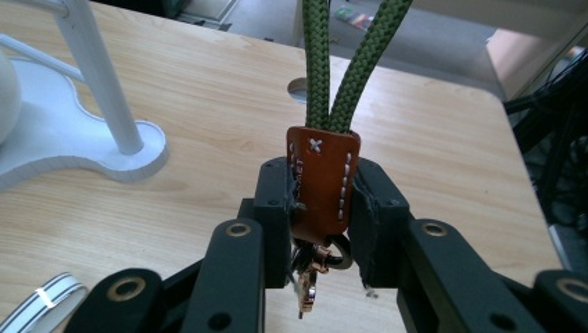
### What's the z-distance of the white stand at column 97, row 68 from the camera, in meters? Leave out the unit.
0.194

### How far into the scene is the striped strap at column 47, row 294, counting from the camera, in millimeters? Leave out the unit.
179

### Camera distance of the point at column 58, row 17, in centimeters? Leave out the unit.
16.5

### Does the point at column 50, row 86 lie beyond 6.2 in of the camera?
Yes

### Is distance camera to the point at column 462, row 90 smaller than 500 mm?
Yes

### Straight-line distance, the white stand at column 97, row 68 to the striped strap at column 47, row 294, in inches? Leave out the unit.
5.6

